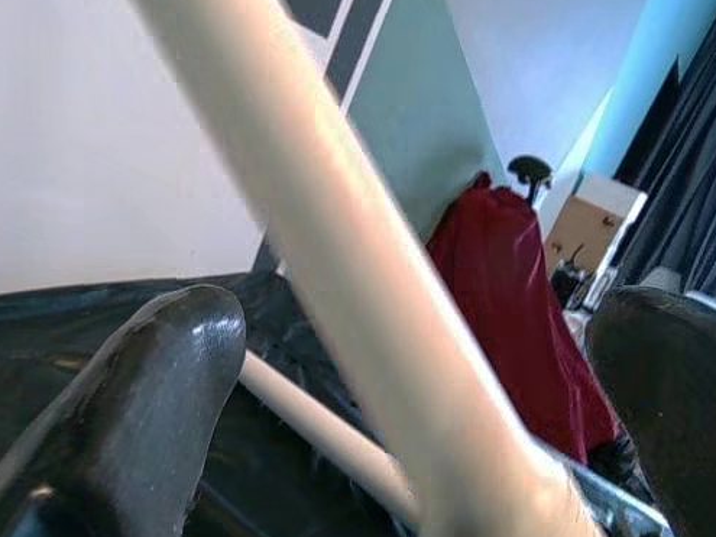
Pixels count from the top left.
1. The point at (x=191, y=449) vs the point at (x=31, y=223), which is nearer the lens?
The point at (x=191, y=449) is nearer the lens.
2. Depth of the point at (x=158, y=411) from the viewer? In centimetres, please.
I'd estimate 6.9cm.
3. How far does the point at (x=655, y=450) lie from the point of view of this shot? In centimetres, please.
Around 8.1cm.
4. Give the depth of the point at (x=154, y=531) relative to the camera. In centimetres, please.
It's 6.6cm away.
